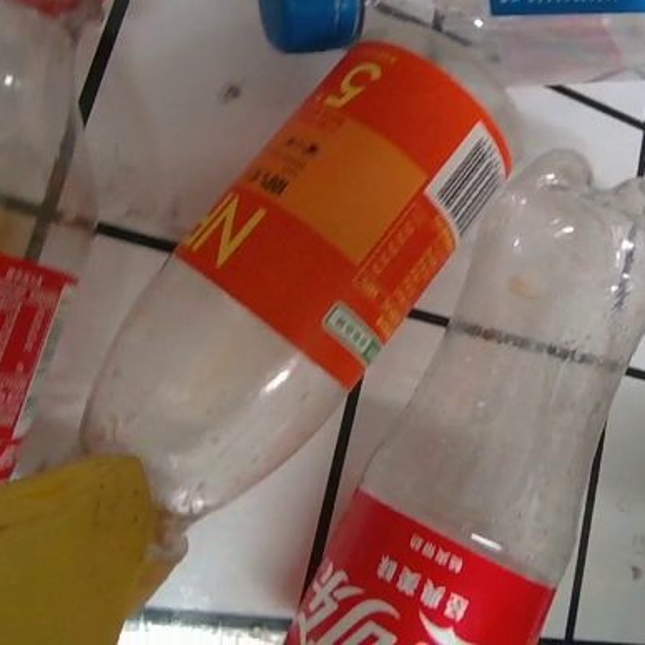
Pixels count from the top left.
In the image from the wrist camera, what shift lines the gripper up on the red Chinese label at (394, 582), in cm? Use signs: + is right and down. (-0.7, 6.8)
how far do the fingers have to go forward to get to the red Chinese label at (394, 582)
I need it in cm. 3.6
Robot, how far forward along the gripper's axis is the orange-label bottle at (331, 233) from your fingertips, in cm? 6.8
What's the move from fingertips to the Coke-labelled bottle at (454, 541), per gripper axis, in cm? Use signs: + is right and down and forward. (0.8, 6.1, 4.1)
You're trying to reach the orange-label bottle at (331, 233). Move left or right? left
